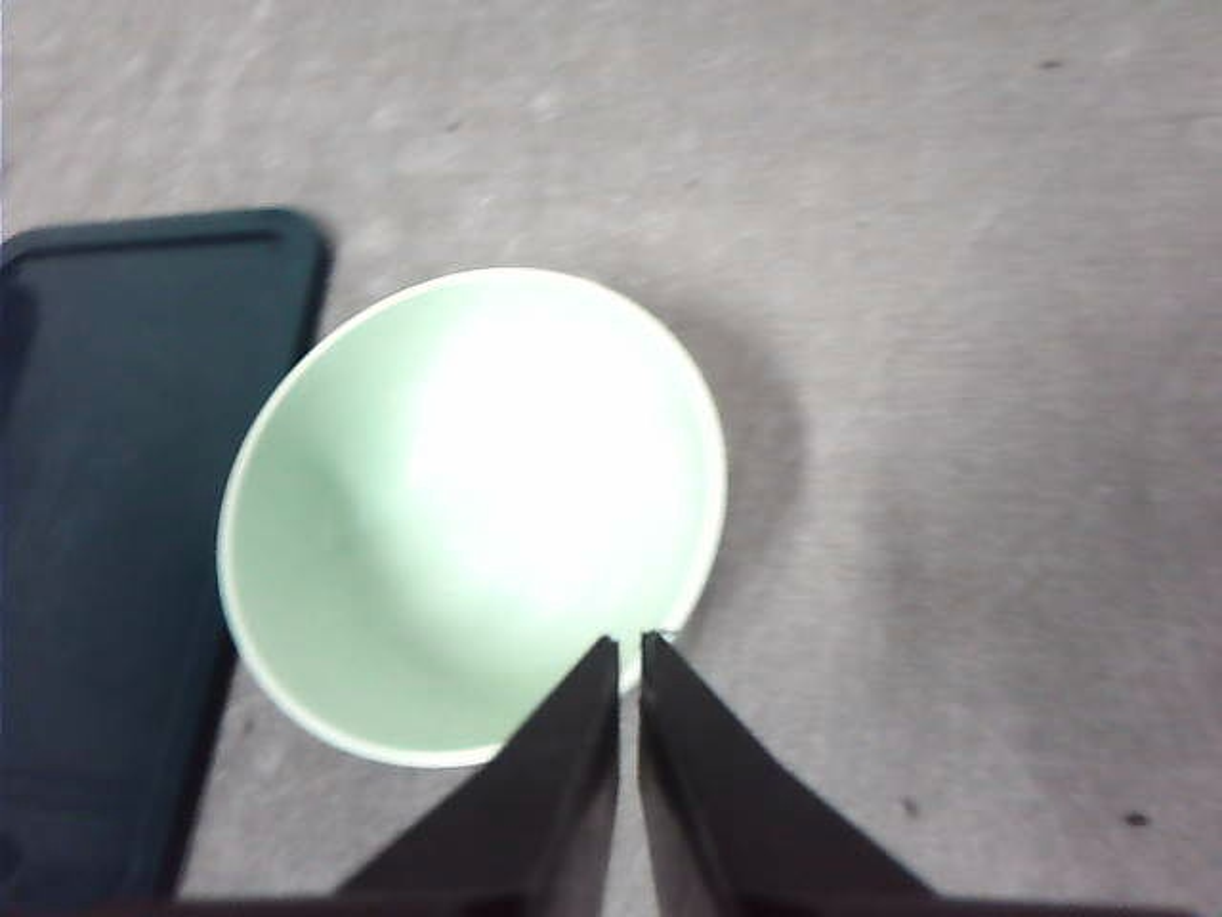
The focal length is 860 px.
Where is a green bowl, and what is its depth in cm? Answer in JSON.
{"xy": [478, 488], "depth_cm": 28.9}
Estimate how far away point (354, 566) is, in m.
0.279
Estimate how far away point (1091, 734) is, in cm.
22.3
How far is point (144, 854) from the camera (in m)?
0.253
